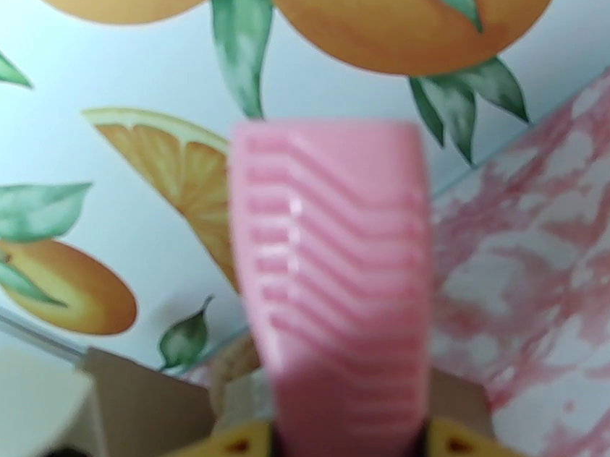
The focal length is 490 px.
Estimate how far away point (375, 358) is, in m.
0.078
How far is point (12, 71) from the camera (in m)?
0.388
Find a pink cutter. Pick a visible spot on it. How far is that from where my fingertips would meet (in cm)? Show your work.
Where the fingertips would meet: pixel (362, 450), depth ≈ 9.0 cm
Pink cutter: pixel (327, 199), depth ≈ 7.9 cm
Ahead = object depth − fingertip depth = 7.9 − 9.0 = -1.1 cm
Right of the fingertips ≈ -0.6 cm
Down from the fingertips ≈ -5.1 cm
Distance = √(ahead² + right² + down²) = √((-1.1)² + (-0.6)² + (-5.1)²) = 5.3 cm
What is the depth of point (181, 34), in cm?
39.2
